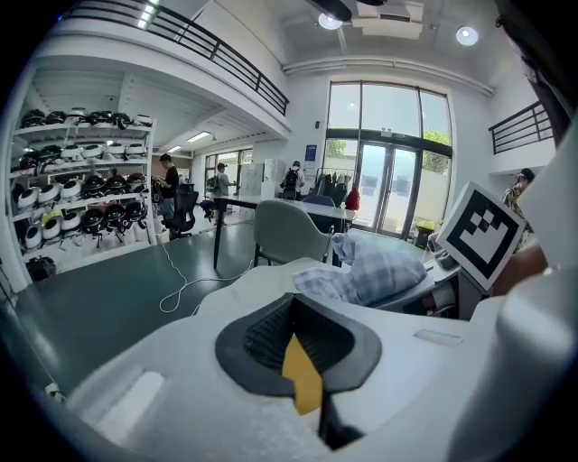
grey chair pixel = [290, 229]
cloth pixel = [375, 270]
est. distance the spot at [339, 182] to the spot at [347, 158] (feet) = 2.8
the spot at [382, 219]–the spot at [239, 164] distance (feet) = 16.9
